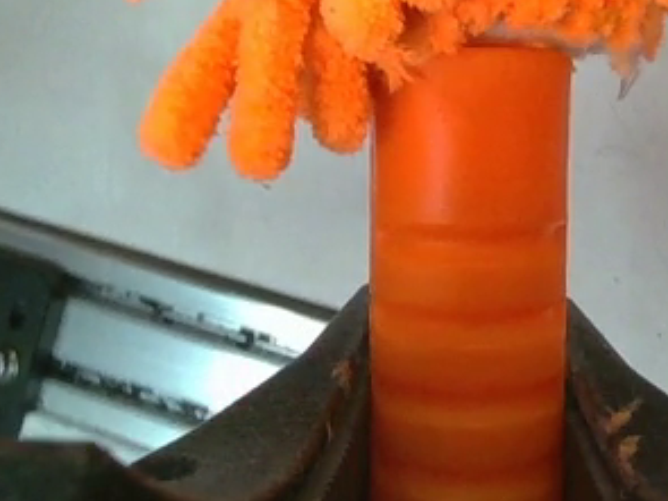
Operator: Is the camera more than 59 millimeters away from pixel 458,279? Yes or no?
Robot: yes
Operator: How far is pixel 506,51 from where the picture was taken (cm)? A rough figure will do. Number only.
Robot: 10
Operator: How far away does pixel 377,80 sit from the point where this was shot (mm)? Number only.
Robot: 102
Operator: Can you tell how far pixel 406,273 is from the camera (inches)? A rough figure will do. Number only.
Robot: 4
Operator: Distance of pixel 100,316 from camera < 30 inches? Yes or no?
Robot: yes
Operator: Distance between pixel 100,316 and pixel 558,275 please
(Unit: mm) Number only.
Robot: 256
